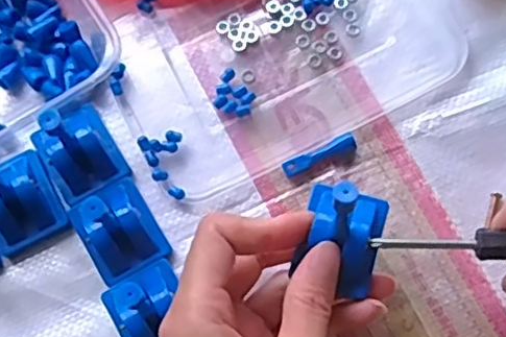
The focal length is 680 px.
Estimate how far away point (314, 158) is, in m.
0.327
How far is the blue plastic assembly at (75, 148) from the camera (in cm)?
31.9
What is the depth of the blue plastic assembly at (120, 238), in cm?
31.5
